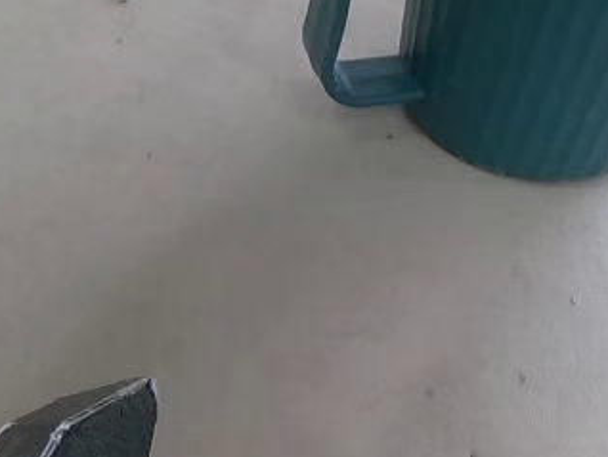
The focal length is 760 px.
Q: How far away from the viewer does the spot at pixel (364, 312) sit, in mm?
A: 157mm
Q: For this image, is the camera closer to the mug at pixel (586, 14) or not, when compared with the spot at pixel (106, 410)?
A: No
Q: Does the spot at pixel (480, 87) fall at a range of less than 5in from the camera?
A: No
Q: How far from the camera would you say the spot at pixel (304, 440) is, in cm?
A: 13.5cm
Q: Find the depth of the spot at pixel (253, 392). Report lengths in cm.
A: 14.2cm
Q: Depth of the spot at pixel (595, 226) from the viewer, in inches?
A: 7.0in
